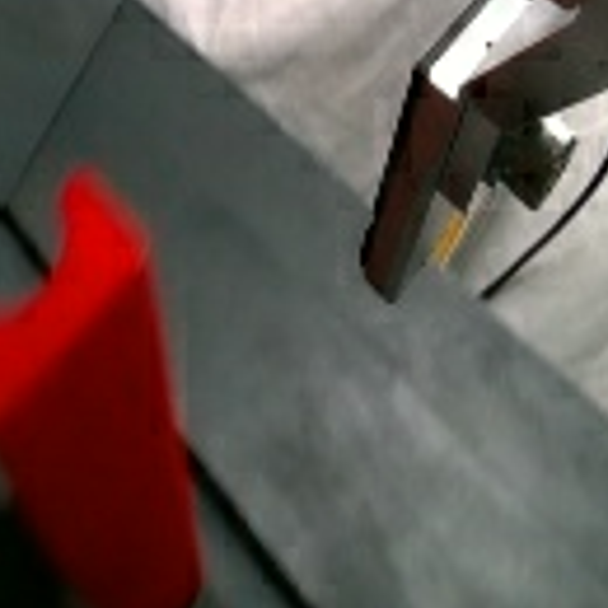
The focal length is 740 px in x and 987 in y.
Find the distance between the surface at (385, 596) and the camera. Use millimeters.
388 mm
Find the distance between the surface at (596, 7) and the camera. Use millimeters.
95 mm
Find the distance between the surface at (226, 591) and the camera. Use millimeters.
351 mm
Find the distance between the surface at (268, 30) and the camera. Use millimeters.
651 mm
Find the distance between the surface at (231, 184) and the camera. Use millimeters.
516 mm
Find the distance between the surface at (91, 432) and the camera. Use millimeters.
149 mm
